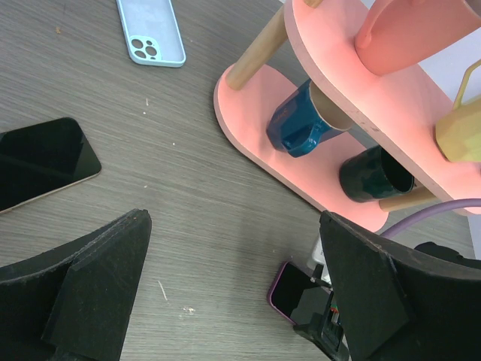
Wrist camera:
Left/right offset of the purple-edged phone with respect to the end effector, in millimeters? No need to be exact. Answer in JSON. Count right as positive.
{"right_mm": 83}
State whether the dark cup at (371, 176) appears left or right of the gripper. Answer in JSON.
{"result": "right"}
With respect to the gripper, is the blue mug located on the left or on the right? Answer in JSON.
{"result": "right"}
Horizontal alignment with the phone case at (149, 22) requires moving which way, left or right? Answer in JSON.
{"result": "left"}
